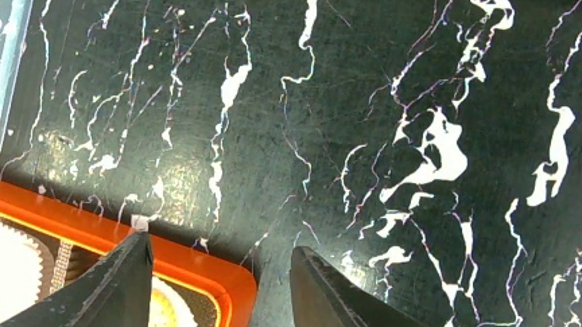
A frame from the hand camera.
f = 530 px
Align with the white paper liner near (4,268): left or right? left
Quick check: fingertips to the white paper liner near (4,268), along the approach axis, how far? around 98 mm
